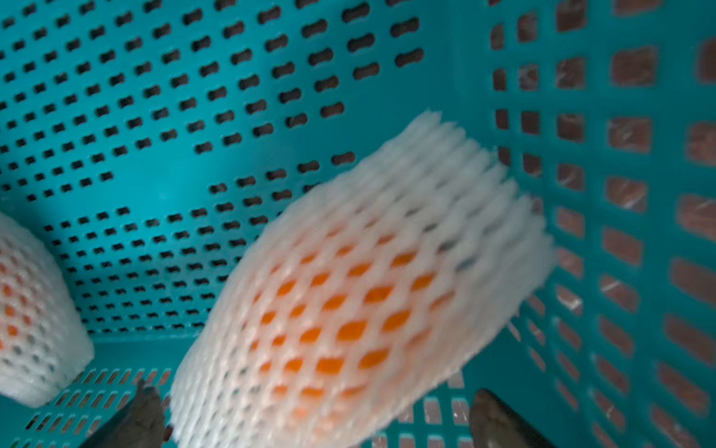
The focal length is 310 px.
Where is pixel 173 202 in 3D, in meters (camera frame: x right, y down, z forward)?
(-0.091, -0.010, 0.142)

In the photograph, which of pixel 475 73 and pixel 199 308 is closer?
pixel 475 73

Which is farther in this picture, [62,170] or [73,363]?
[73,363]

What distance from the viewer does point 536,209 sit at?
101mm

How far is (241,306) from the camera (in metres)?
0.100

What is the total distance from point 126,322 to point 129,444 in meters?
0.138

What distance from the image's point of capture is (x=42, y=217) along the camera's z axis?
0.156 meters

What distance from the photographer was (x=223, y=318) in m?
0.106

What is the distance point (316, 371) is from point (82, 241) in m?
0.165

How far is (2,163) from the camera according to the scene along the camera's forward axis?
0.476ft

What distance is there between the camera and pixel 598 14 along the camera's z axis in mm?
68

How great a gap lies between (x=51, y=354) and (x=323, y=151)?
0.604ft

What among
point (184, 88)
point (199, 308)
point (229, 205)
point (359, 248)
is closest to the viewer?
point (359, 248)

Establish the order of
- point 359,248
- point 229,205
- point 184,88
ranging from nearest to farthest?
point 359,248 → point 184,88 → point 229,205

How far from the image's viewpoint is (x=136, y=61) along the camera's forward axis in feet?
0.389

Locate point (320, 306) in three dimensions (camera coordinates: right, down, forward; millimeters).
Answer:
(-11, 22, 88)

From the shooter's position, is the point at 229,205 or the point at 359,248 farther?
the point at 229,205

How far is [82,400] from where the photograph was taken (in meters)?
0.162

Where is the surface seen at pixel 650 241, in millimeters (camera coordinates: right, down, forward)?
(57, 3, 71)

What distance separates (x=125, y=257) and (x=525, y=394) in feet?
0.644

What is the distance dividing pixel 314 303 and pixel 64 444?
0.581ft

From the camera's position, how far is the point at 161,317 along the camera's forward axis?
17.3 cm

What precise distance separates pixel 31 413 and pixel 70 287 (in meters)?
0.070
